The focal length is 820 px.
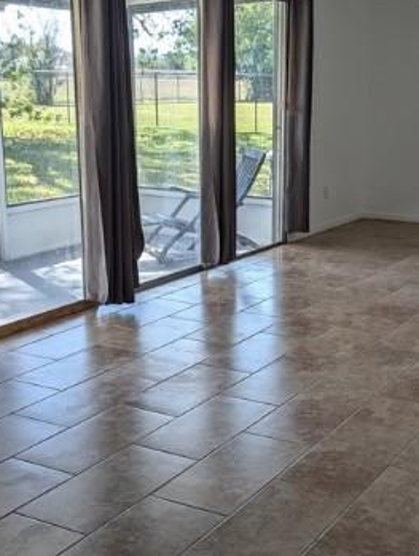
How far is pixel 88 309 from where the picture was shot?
207 inches

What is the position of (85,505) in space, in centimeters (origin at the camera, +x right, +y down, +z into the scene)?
(-42, 78, 285)

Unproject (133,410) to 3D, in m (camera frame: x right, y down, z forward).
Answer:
(-0.33, 0.58, 3.64)

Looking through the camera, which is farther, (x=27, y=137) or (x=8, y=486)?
(x=27, y=137)

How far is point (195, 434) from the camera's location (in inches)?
133

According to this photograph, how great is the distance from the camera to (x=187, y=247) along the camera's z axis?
20.5 feet

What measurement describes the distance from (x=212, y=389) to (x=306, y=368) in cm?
54

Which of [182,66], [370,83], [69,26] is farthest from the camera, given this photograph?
[370,83]

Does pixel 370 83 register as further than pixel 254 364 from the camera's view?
Yes

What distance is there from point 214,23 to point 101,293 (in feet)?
6.92

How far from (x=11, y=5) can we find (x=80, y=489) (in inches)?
112

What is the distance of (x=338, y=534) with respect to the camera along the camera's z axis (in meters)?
2.61

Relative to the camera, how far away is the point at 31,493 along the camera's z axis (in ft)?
9.70

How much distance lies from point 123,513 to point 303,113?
4.85m

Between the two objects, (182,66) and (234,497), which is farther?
(182,66)

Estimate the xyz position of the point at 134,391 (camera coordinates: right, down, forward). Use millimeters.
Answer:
(-341, 526, 3864)

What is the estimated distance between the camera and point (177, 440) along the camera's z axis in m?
3.33

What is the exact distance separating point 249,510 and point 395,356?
1.76m

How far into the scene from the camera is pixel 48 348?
4.53 metres

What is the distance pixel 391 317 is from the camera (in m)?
4.97

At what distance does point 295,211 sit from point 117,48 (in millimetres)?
2736

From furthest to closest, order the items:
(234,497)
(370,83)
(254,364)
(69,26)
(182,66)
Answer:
(370,83) > (182,66) > (69,26) > (254,364) > (234,497)

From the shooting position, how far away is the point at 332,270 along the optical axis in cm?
625
